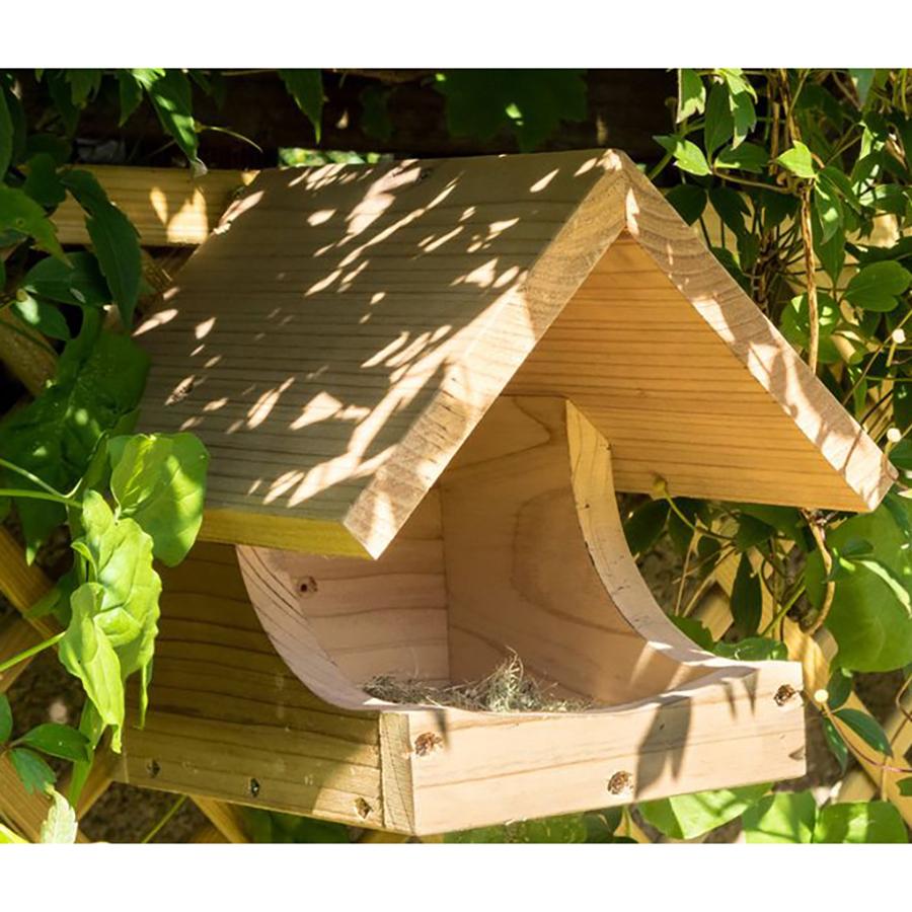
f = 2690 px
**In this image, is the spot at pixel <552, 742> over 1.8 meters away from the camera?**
no

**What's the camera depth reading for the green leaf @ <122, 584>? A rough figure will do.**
roughly 0.78 meters

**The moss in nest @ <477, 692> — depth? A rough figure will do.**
roughly 0.93 meters

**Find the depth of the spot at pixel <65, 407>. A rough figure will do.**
roughly 0.89 meters

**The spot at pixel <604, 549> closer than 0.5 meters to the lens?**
no

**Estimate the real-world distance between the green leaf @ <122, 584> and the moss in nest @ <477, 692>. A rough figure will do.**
roughly 0.19 meters

